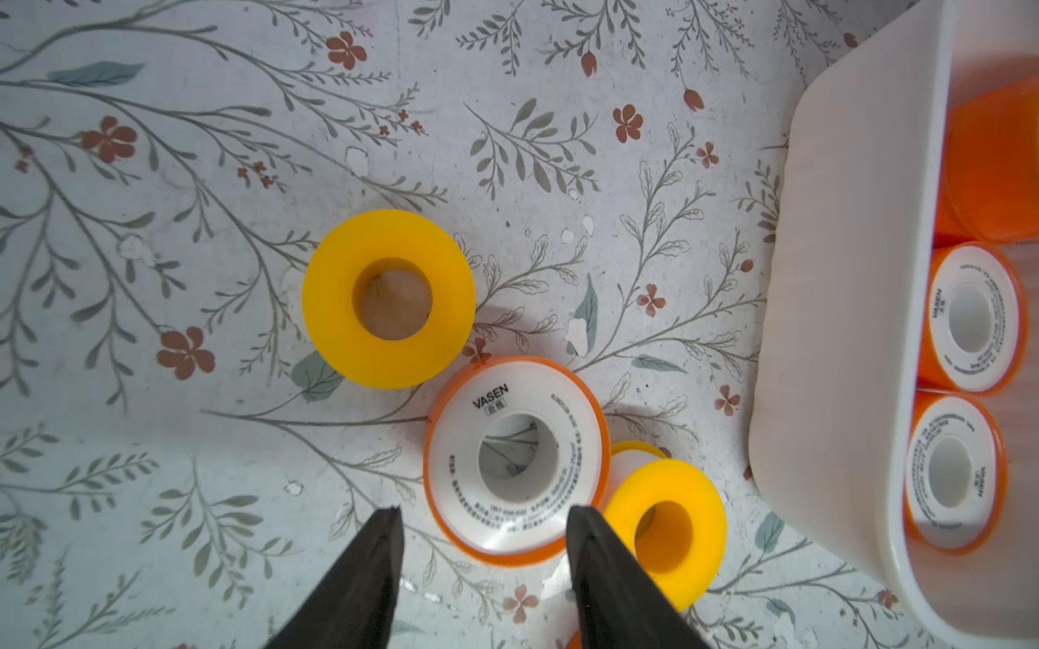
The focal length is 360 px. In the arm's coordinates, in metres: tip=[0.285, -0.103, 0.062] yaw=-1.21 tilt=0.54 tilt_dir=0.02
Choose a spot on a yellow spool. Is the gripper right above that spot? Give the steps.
Yellow spool: pixel (384, 239)
Going straight down, the gripper lands at: (477, 479)
Error right in the picture ~ -0.031 m
Error up in the picture ~ 0.078 m
Picture right, in the arm's axes = (cos(yaw), sin(yaw)) = (cos(-1.21), sin(-1.21)) = (0.353, -0.936)
Picture up, in the arm's axes = (-sin(yaw), cos(yaw)) = (0.936, 0.353)
Move = error right * picture right + error up * picture up = -0.031 * (0.353, -0.936) + 0.078 * (0.936, 0.353) = (0.062, 0.057) m
Goal = tip + move = (0.285, -0.103) + (0.062, 0.057) = (0.347, -0.046) m
Length of the move = sqrt(0.062**2 + 0.057**2) = 0.084 m
Lined up (within 0.02 m)? 0.084 >= 0.02, so no
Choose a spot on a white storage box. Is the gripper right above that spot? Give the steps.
White storage box: pixel (860, 192)
Going straight down, the gripper lands at: (477, 479)
Error right in the picture ~ 0.147 m
Error up in the picture ~ 0.098 m
Picture right, in the arm's axes = (cos(yaw), sin(yaw)) = (cos(-1.21), sin(-1.21)) = (0.353, -0.936)
Picture up, in the arm's axes = (-sin(yaw), cos(yaw)) = (0.936, 0.353)
Move = error right * picture right + error up * picture up = 0.147 * (0.353, -0.936) + 0.098 * (0.936, 0.353) = (0.144, -0.103) m
Goal = tip + move = (0.285, -0.103) + (0.144, -0.103) = (0.429, -0.206) m
Length of the move = sqrt(0.144**2 + (-0.103)**2) = 0.177 m
Lined up (within 0.02 m)? 0.177 >= 0.02, so no
